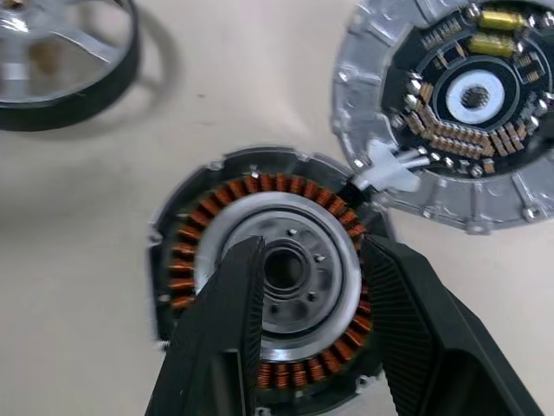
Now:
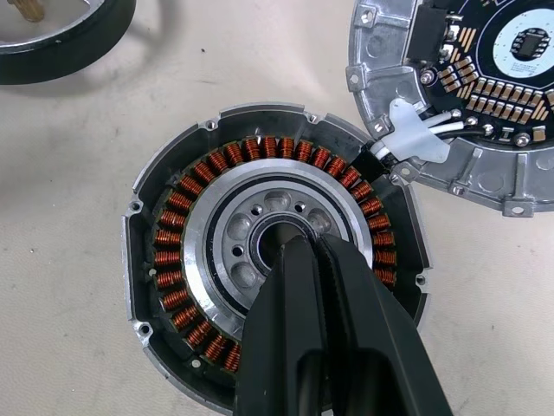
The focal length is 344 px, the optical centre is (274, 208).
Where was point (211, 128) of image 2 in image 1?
[218, 168]
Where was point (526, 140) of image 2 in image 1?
[480, 172]
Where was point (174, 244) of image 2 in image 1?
[187, 271]
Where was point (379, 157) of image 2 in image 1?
[361, 188]
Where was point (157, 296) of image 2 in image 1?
[171, 318]
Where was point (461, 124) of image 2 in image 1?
[428, 160]
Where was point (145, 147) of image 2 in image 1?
[153, 184]
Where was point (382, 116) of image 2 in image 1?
[361, 154]
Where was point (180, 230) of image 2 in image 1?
[192, 258]
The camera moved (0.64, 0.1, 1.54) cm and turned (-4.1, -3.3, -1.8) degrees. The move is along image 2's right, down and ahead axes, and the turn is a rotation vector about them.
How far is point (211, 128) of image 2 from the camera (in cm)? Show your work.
In image 1: (218, 168)
Lens distortion: small
With the camera's turn undone = (218, 168) rotated by (4.1, 3.3, 1.8) degrees = (239, 142)
Shift in x = 239 - 211 = 28 px
Pixels from centre = 239 - 274 = -35 px
Depth = (focal length * move right - pixels from centre * move ahead) / shift = (344 * 0.64 - (-35) * 1.54) / 28 = (220.16 - (-53.9)) / 28 = 274.06 / 28 = 9.8 cm
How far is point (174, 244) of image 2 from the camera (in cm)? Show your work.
In image 1: (187, 271)
Lens distortion: small
With the camera's turn undone = (187, 271) rotated by (4.1, 3.3, 1.8) degrees = (207, 243)
Shift in x = 207 - 174 = 33 px
Pixels from centre = 207 - 274 = -67 px
Depth = (focal length * move right - pixels from centre * move ahead) / shift = (344 * 0.64 - (-67) * 1.54) / 33 = (220.16 - (-103.18)) / 33 = 323.34 / 33 = 9.8 cm
